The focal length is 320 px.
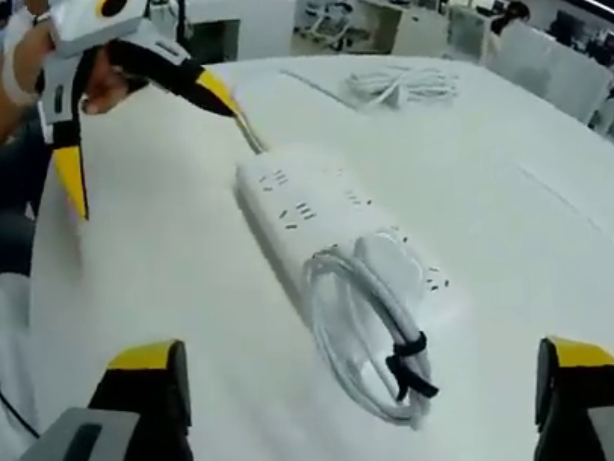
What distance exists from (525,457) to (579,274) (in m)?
0.20

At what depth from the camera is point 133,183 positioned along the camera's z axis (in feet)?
0.95

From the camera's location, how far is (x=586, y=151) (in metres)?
0.47

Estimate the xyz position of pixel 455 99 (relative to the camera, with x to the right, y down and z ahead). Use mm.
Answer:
(288, -261, 543)

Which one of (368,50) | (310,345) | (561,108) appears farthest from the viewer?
(368,50)

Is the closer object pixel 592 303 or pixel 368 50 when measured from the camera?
pixel 592 303

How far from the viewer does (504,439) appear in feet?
0.45

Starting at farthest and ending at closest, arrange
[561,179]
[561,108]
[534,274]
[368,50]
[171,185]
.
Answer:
[368,50], [561,108], [561,179], [171,185], [534,274]

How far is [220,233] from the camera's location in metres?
0.25

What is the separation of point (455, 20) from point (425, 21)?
1.839 ft

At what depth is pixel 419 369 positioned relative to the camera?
0.249 feet

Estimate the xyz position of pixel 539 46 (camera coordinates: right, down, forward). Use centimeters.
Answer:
(85.5, -70.5, 82.2)

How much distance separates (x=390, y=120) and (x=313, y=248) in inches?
11.77

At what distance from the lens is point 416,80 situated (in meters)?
0.48

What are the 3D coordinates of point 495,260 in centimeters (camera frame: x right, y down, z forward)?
(16.3, 2.9, 24.5)

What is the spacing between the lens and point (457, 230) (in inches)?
10.67

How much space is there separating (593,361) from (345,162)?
0.990ft

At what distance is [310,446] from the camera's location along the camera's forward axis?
0.472 feet

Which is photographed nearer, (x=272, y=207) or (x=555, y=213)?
(x=272, y=207)

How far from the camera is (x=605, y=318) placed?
0.628 feet

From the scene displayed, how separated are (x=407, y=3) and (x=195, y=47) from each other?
2351mm

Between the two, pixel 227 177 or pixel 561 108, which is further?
pixel 561 108

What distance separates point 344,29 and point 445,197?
3.21 metres
